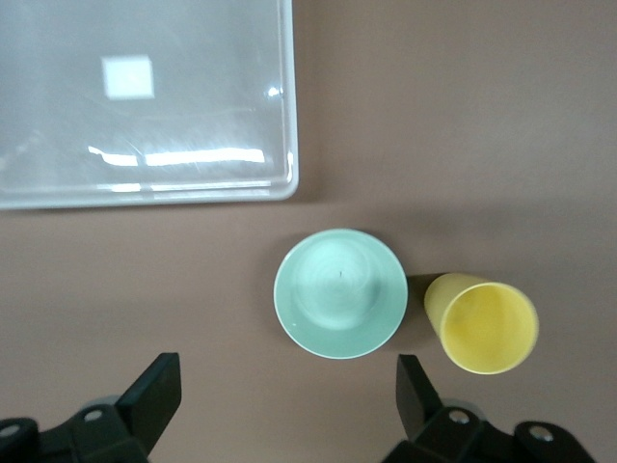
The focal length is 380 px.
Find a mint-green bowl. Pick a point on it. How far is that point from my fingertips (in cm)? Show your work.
Where the fingertips would meet: pixel (288, 377), depth ≈ 16.4 cm
Mint-green bowl: pixel (339, 284), depth ≈ 37.6 cm
Forward = object depth - fingertip depth = 37.6 - 16.4 = 21.2 cm
Right of the fingertips ≈ 3.9 cm
Down from the fingertips ≈ -1.4 cm
Straight-line distance = √(forward² + right² + down²) = √(21.2² + 3.9² + (-1.4)²) = 21.6 cm
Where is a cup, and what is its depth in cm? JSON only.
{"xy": [483, 318], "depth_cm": 35.8}
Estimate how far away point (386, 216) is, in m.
0.368
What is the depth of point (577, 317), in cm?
37.8
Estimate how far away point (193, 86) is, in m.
0.355
